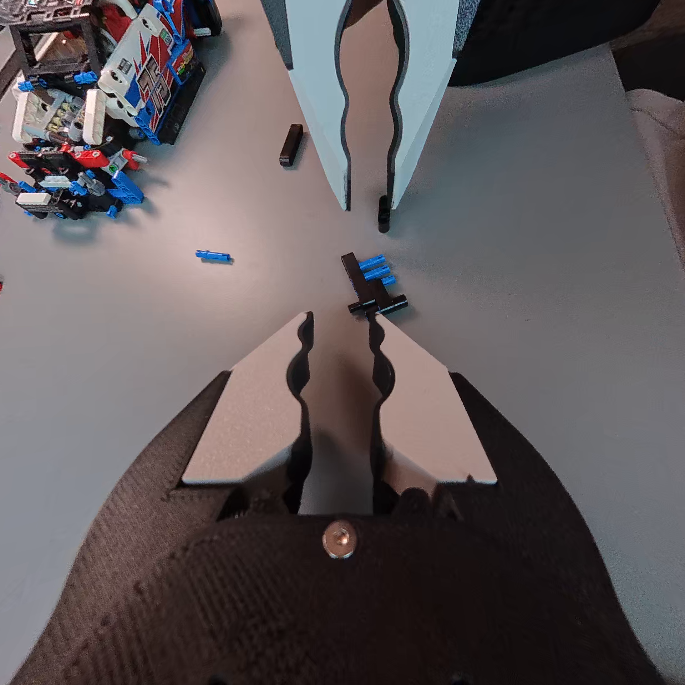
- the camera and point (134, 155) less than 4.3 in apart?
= No.
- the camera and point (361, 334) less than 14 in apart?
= Yes.
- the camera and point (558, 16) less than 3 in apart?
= No.
